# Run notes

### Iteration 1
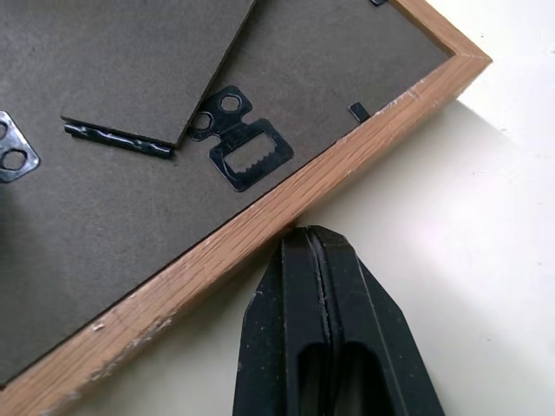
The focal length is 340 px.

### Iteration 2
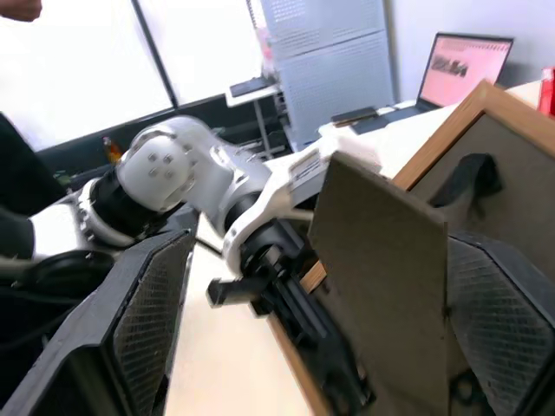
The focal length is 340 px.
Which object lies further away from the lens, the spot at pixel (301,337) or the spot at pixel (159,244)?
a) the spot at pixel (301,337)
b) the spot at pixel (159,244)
a) the spot at pixel (301,337)
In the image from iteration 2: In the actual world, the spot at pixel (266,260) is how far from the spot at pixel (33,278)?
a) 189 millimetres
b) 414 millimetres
a) 189 millimetres
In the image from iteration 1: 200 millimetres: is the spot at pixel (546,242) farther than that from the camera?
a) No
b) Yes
a) No
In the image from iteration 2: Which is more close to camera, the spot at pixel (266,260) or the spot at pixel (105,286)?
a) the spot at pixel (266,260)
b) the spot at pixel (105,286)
b) the spot at pixel (105,286)
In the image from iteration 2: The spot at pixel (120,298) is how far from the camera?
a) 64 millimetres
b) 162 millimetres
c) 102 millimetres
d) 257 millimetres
a) 64 millimetres
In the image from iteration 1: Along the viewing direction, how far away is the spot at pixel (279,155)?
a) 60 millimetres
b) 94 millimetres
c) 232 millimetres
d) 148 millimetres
b) 94 millimetres
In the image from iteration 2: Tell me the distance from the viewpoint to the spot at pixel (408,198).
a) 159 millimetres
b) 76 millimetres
b) 76 millimetres
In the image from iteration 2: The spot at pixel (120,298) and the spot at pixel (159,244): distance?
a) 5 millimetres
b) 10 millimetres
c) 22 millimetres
c) 22 millimetres
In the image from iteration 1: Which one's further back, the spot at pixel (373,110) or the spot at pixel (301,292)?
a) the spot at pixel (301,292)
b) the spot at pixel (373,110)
b) the spot at pixel (373,110)
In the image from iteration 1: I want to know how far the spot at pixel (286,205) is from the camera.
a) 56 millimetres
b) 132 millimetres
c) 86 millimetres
c) 86 millimetres
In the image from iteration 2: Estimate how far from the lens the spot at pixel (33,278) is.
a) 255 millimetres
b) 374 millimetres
a) 255 millimetres
